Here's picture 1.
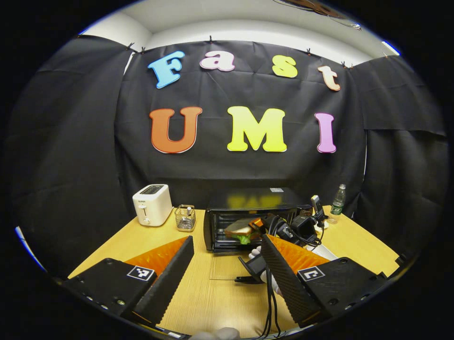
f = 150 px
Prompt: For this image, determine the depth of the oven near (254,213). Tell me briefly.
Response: Around 394 millimetres.

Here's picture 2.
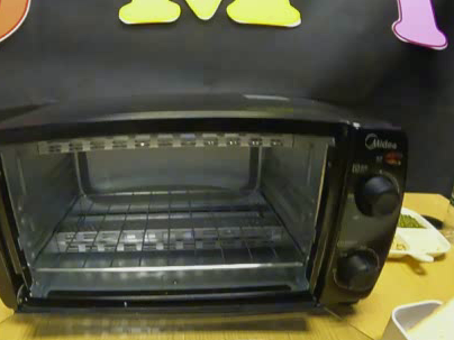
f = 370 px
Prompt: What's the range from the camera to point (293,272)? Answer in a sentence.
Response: It's roughly 288 millimetres from the lens.

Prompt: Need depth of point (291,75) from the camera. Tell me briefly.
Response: 653 millimetres, roughly.

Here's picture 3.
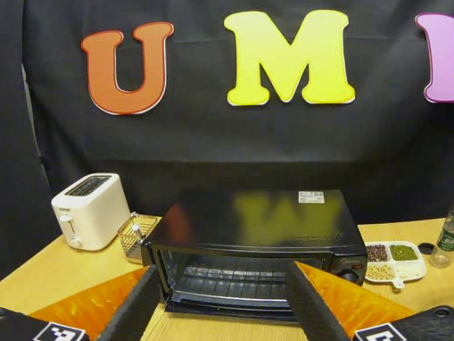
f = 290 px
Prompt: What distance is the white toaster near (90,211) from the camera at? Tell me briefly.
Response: 590 millimetres or so.

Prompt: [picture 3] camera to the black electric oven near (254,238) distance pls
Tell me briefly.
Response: About 389 millimetres from the camera.

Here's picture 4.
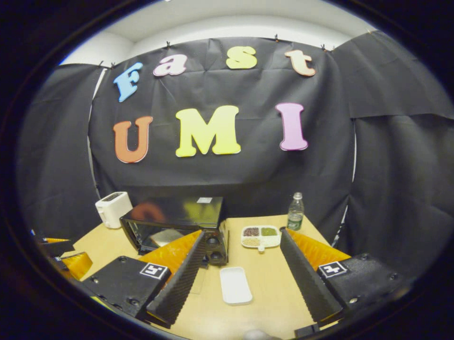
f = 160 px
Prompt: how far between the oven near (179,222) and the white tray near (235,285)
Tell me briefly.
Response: Around 267 millimetres.

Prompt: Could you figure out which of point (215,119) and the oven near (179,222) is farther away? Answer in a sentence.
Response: Point (215,119) is deeper.

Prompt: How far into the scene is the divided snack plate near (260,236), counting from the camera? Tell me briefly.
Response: Roughly 557 millimetres.

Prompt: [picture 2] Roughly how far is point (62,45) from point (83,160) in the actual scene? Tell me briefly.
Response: Around 316 millimetres, point to point.

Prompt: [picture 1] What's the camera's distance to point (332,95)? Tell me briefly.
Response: Looks like 728 millimetres.

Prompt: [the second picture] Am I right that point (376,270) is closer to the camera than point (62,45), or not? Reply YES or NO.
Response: YES.

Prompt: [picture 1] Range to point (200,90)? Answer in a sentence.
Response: It's about 758 millimetres away.

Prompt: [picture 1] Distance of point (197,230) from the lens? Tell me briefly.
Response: Somewhere near 557 millimetres.

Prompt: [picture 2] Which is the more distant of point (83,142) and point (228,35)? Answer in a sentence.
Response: Point (228,35) is the more distant one.

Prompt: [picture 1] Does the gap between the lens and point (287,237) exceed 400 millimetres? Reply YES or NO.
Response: NO.

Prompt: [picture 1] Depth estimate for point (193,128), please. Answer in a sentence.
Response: I'd estimate 784 millimetres.

